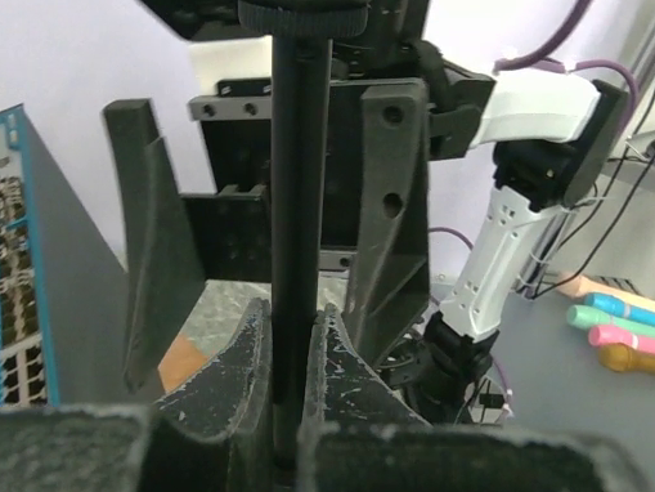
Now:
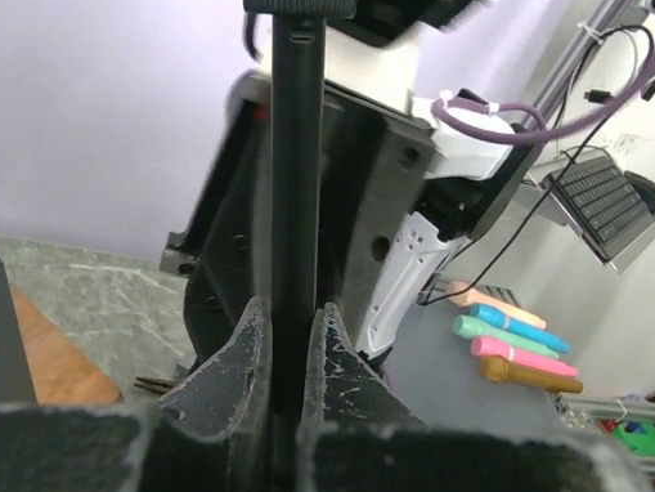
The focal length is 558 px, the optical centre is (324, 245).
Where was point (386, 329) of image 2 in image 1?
[489, 310]
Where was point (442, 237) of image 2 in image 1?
[534, 208]
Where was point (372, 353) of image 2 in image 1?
[477, 336]
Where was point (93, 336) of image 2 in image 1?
[211, 339]
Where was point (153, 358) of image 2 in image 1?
hidden
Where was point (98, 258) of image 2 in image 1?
hidden
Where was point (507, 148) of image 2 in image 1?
[591, 105]
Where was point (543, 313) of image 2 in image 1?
out of view
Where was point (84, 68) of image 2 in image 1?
[186, 97]
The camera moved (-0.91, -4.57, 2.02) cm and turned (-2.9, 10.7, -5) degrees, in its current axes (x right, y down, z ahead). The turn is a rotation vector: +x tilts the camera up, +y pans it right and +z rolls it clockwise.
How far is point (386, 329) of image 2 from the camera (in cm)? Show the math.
In image 1: (489, 310)
Lens distortion: small
With the camera's turn undone = (489, 310) rotated by (2.9, -10.7, 5) degrees = (375, 289)
Shift in y = 289 - 329 = -40 px
Pixels from centre = 289 - 245 = 44 px
Depth = (focal length * move down - pixels from centre * move ahead) / shift = (558 * (-4.57) - 44 * 2.02) / (-40) = (-2550.06 - 88.88) / (-40) = -2638.94 / (-40) = 66.0 cm
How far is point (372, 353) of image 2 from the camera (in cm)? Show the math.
In image 1: (477, 336)
Lens distortion: small
With the camera's turn undone = (477, 336) rotated by (2.9, -10.7, 5) degrees = (362, 313)
Shift in y = 313 - 353 = -40 px
Pixels from centre = 313 - 245 = 68 px
Depth = (focal length * move down - pixels from centre * move ahead) / shift = (558 * (-4.57) - 68 * 2.02) / (-40) = (-2550.06 - 137.36) / (-40) = -2687.42 / (-40) = 67.2 cm
